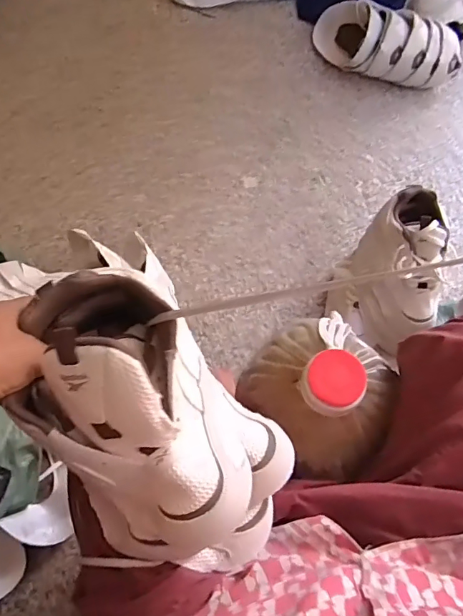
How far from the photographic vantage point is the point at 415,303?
789 mm

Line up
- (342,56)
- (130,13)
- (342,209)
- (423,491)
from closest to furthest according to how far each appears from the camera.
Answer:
1. (423,491)
2. (342,209)
3. (342,56)
4. (130,13)

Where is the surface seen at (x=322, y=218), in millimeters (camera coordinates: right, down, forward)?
(203, -201, 1018)

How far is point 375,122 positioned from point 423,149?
0.136 metres

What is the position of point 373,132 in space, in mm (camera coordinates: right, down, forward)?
(348, -430, 1109)

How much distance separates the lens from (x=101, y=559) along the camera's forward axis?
0.394 m

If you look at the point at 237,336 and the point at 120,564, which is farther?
the point at 237,336

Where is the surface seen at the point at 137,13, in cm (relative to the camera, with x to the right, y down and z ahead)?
(-27.3, -85.4, 129.9)

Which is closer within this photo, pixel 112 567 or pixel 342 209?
pixel 112 567

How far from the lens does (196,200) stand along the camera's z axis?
1.040 m

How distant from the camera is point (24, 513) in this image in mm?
772

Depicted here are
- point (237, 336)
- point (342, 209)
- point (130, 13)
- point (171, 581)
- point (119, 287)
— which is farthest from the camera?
point (130, 13)

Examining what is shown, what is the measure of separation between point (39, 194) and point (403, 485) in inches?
39.40

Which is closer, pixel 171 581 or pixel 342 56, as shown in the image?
pixel 171 581

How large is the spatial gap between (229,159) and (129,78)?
1.205 feet

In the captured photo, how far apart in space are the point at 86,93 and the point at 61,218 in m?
0.368

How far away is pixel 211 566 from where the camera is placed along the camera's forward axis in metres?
0.406

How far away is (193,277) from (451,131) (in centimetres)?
73.6

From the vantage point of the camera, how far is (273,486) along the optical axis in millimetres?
437

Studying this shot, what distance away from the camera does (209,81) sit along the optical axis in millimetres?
1164

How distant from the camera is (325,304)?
92.7cm

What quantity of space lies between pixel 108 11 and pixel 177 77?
0.396m

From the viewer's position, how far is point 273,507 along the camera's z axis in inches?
18.40
